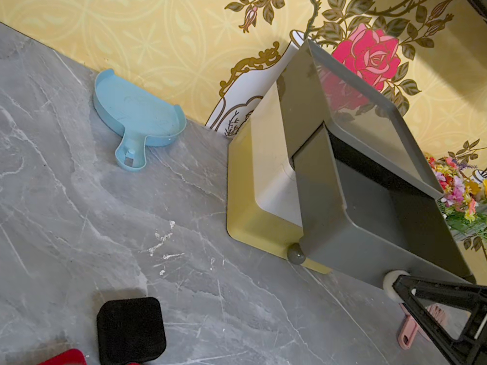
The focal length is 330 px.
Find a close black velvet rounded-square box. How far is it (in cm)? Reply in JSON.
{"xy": [129, 320], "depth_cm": 31.1}
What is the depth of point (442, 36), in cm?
53.0
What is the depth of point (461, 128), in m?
0.664
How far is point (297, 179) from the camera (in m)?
0.366
